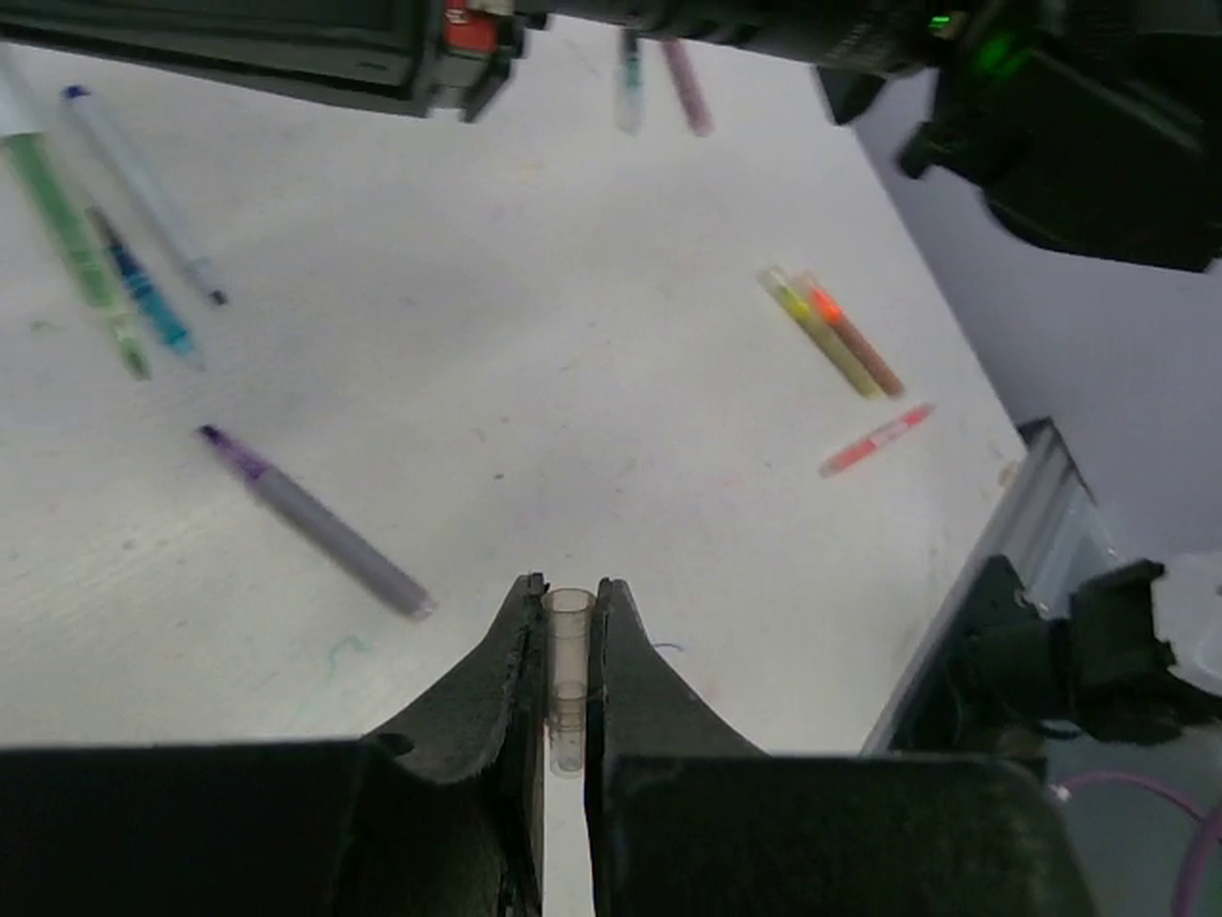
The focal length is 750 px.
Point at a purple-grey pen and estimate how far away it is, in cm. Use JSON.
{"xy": [264, 478], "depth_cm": 26.4}
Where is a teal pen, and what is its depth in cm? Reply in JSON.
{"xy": [155, 306], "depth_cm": 25.7}
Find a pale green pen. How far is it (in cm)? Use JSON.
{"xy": [65, 224], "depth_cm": 25.2}
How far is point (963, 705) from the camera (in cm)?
46.6
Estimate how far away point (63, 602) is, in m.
0.226
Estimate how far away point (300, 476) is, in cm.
27.9
